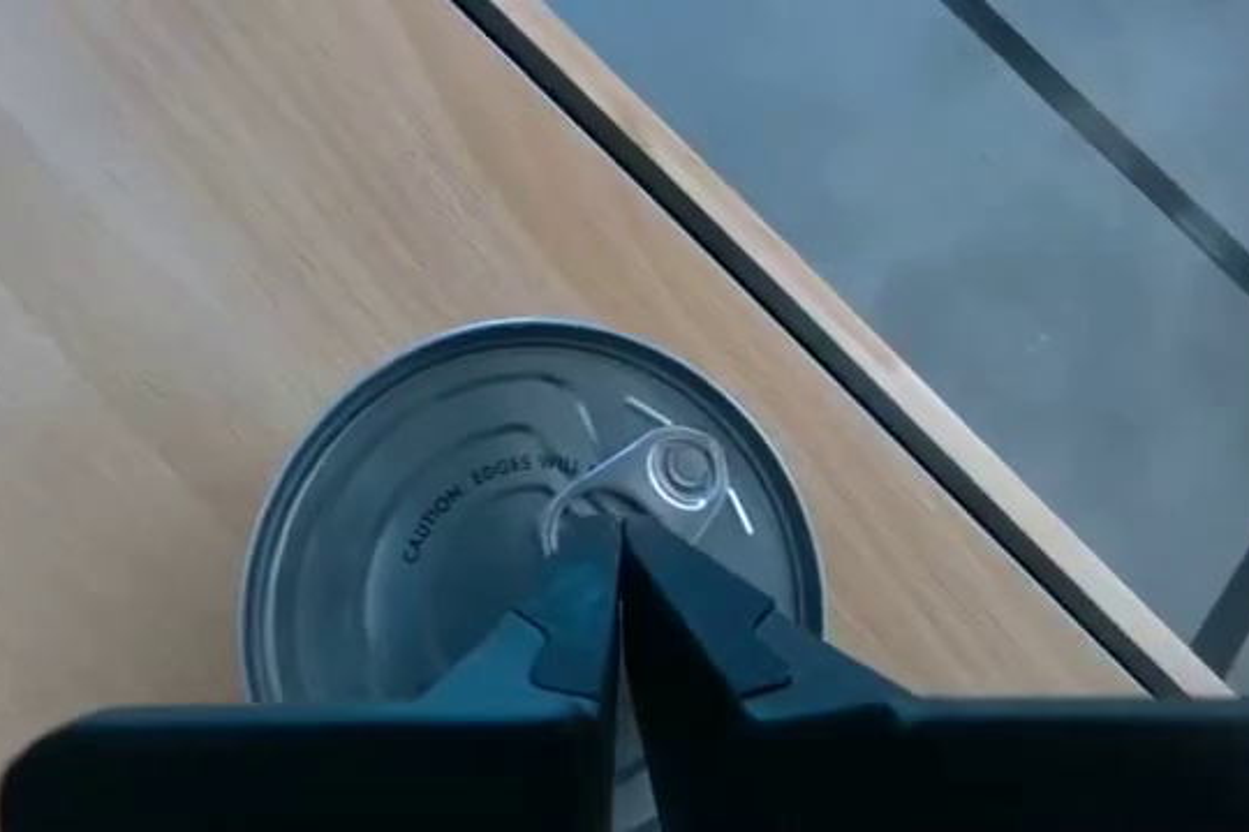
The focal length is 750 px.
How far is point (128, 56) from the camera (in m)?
0.150
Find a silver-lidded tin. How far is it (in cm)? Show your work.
Position in the image: (530, 521)
Opposite edges: (252, 543), (773, 457)
Size in pixels = sqrt((773 - 252)^2 + (543 - 457)^2) = 528 px
Physical size: about 8.2 cm
Depth = focal length * physical size / size in pixels = 750 * 8.2 / 528 = 11.6 cm
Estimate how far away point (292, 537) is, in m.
0.113
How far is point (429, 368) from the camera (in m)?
0.116
